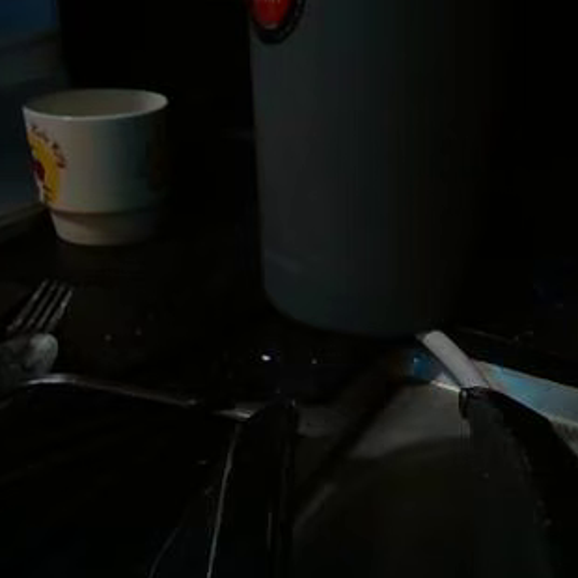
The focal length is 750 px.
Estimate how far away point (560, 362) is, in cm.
34.9
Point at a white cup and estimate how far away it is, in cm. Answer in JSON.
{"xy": [97, 140], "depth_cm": 40.5}
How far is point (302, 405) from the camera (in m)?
0.31
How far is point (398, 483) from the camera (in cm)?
30.9
